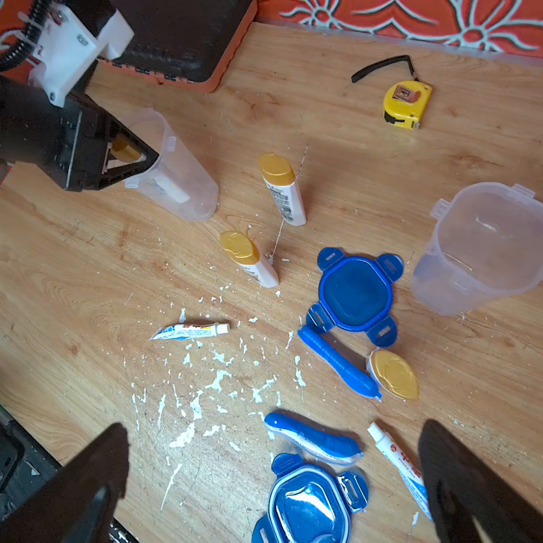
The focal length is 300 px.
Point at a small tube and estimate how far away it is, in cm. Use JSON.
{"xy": [400, 463], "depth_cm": 29.5}
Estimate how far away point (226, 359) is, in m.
0.386
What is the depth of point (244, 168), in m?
0.462
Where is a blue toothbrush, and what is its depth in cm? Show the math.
Pixel: (313, 440)
Edges: (263, 423), (361, 458)
Size in pixels = √((361 - 263)² + (458 - 423)²) = 104 px
True size ≈ 10.6 cm
Distance = focal length · true size / size in pixels = 300 · 10.6 / 104 = 30.6 cm
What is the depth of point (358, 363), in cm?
34.8
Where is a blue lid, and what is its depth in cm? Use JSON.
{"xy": [313, 505], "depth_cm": 31.7}
